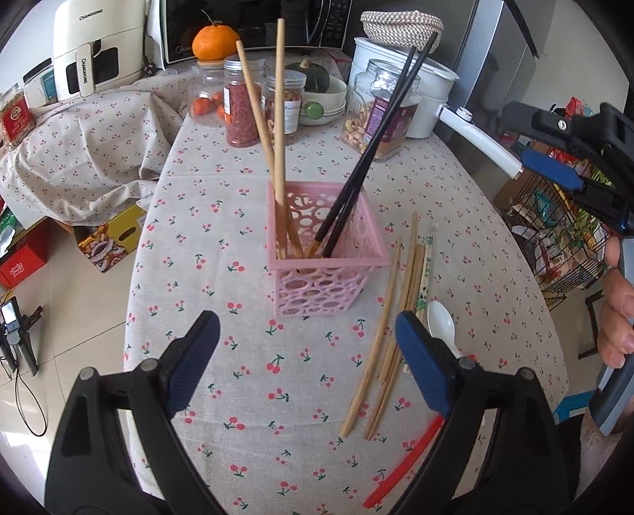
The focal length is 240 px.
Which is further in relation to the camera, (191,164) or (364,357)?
(191,164)

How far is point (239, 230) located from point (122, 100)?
41.7cm

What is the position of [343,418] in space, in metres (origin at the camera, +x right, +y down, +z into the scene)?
(0.032, 0.146, 0.171)

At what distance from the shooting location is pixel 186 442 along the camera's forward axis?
13.7 centimetres

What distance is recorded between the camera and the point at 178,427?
144 millimetres

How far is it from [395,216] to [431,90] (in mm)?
275

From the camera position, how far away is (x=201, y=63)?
0.298 meters

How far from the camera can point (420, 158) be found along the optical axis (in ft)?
1.388

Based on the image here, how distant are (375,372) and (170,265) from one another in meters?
0.234

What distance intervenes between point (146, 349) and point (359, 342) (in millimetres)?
205

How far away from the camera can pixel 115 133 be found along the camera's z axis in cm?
35.1

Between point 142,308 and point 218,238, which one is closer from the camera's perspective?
point 142,308

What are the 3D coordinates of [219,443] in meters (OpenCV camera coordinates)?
(-0.071, 0.160, 0.144)

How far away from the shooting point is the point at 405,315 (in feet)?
0.329

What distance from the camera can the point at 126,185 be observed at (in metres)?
0.451

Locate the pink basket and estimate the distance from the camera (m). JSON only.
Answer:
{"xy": [325, 273], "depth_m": 0.159}

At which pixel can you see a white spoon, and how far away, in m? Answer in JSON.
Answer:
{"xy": [442, 327], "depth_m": 0.226}

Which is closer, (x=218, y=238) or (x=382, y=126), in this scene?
(x=382, y=126)

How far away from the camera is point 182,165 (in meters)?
0.319

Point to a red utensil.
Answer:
[408,464]
